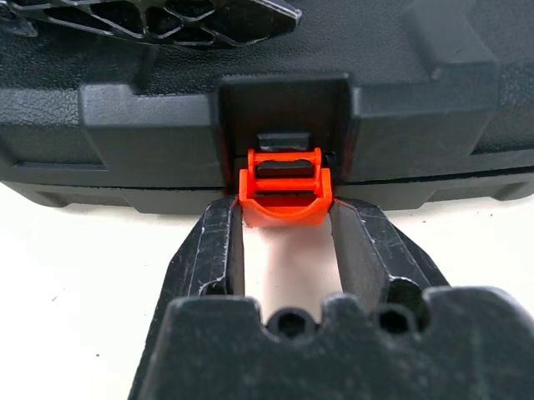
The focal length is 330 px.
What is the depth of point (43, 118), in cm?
9.3
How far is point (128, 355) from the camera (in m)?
0.117
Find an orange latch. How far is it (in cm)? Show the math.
Position in the image: (275, 199)
Edges: (239, 188), (330, 187)
Apparent span = sqrt((330 - 239)**2 + (188 - 187)**2) = 91 px
True span ~ 2.8 cm
Distance = focal length * true span / apparent span = 330 * 2.8 / 91 = 10.2 cm
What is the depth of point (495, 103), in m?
0.084
